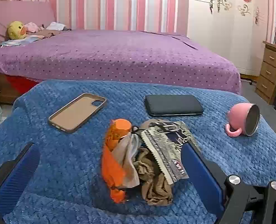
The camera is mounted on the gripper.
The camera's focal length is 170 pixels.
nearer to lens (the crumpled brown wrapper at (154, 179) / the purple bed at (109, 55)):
crumpled brown wrapper
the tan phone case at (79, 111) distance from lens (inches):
15.3
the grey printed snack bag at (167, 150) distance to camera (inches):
9.4
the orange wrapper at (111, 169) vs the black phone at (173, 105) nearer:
orange wrapper
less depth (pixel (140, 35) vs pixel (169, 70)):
pixel (169, 70)
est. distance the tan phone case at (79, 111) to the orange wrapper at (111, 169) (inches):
8.4
